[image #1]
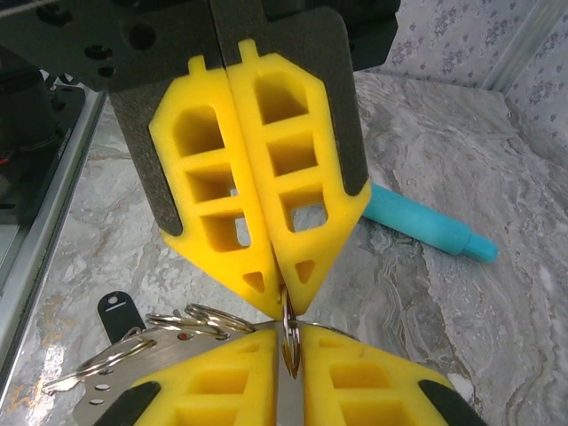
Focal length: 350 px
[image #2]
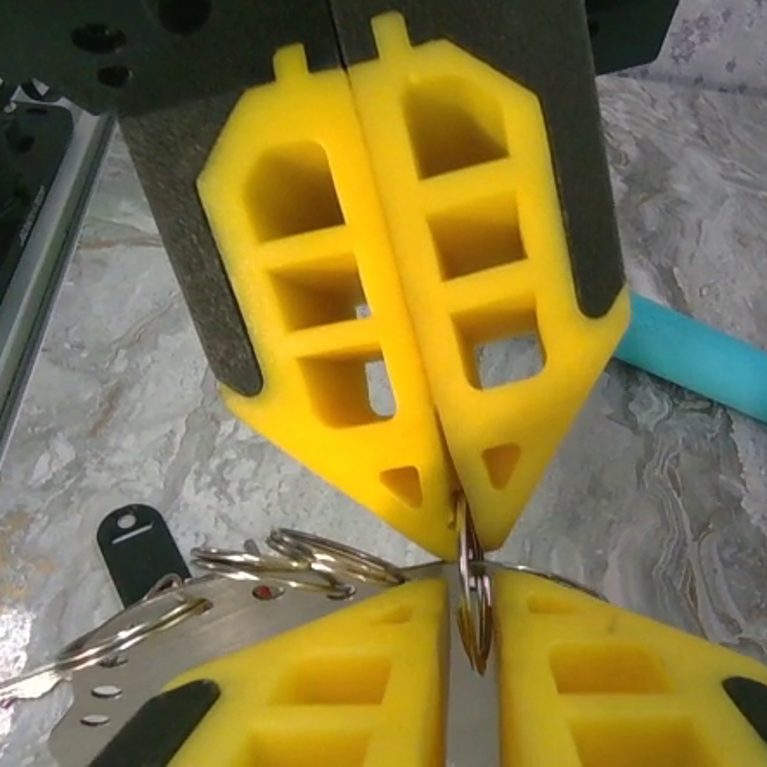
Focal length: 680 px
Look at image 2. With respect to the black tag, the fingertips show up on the right side of the frame.
